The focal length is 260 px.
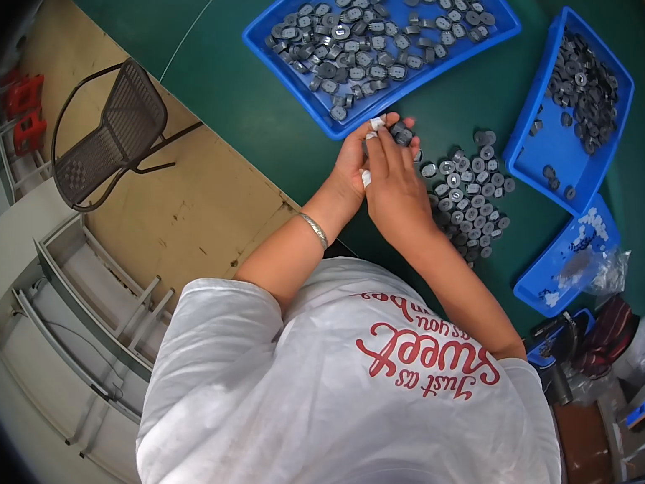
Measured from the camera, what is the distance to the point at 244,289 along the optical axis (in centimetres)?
30.2

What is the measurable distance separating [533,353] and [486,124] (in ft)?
2.597

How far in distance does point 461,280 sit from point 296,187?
1.041ft

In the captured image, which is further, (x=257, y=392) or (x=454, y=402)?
(x=454, y=402)

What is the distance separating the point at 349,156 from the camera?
346 mm

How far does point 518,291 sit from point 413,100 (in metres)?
0.500

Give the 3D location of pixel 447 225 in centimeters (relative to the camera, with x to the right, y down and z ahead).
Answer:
(23.5, -3.2, 45.0)

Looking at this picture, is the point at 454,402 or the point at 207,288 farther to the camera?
the point at 207,288

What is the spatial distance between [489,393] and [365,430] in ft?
0.424

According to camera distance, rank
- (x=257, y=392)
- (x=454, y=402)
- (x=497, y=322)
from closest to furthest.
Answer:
(x=257, y=392), (x=454, y=402), (x=497, y=322)

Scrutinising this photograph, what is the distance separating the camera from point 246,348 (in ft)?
0.702

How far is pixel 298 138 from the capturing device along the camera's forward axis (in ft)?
1.330

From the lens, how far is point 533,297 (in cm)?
50.4

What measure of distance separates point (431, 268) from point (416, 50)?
1.097ft

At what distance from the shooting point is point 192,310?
263mm

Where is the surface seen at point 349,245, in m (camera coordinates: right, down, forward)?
(0.063, 0.008, 0.605)

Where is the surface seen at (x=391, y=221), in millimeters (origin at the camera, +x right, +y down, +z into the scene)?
(79, -24, 291)

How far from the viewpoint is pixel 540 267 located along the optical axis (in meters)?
0.474

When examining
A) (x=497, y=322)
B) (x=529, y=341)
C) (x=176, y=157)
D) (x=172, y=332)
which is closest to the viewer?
(x=172, y=332)

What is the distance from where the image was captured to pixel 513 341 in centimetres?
25.9

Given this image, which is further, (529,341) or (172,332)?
(529,341)

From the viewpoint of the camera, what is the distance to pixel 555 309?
500mm

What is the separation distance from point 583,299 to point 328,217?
1.026m
